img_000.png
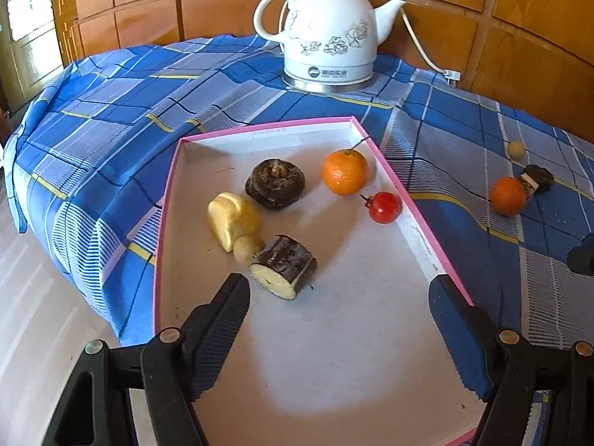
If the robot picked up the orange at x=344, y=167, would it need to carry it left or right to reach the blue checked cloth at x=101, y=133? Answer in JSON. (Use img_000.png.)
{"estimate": "left"}

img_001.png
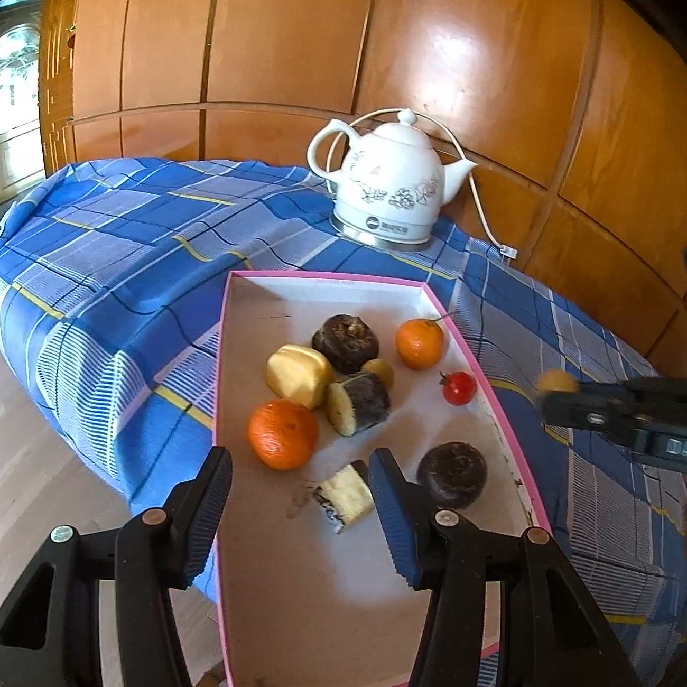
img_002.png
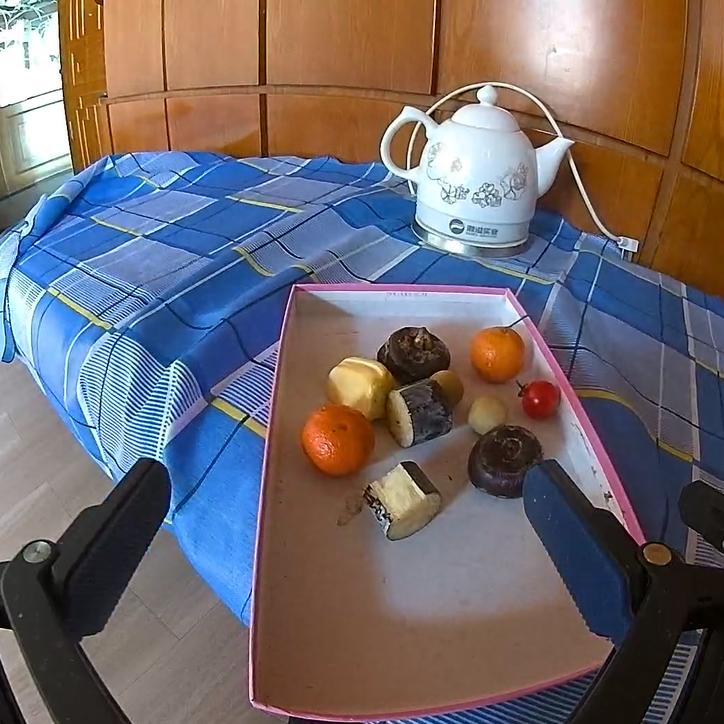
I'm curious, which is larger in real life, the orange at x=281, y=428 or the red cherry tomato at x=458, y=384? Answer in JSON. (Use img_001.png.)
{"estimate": "orange"}

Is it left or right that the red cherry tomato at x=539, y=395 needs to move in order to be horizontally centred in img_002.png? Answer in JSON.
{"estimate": "left"}

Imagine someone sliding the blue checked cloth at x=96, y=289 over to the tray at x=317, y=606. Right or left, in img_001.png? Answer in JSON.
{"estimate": "right"}

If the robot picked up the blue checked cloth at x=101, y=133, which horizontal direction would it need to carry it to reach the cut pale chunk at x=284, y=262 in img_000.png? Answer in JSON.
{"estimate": "right"}

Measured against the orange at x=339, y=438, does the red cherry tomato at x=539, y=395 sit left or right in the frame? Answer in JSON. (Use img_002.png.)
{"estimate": "right"}

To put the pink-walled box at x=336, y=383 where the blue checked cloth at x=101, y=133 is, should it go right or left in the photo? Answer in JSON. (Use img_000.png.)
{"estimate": "left"}

